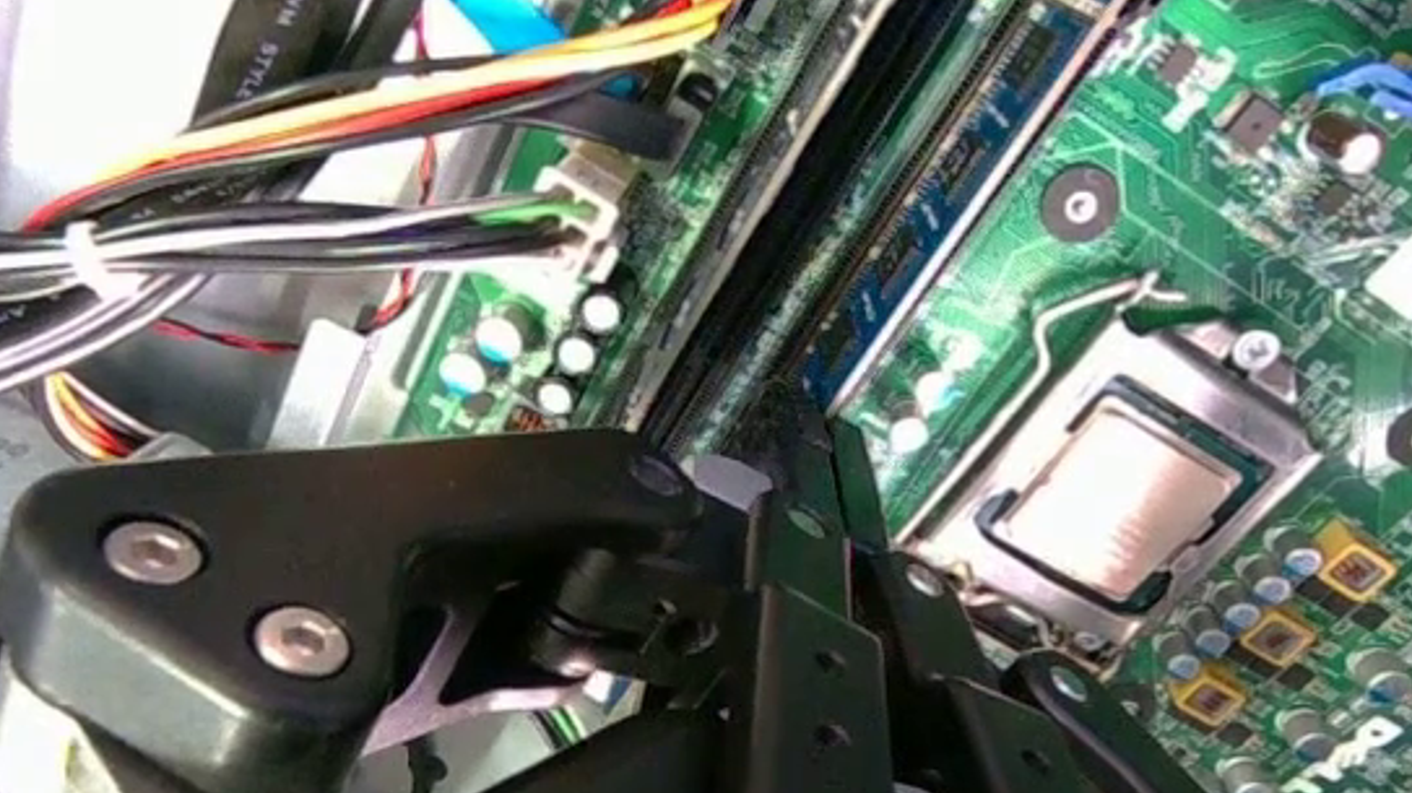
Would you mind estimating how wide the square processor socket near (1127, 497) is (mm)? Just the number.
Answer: 32
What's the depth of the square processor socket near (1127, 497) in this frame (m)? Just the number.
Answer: 0.180
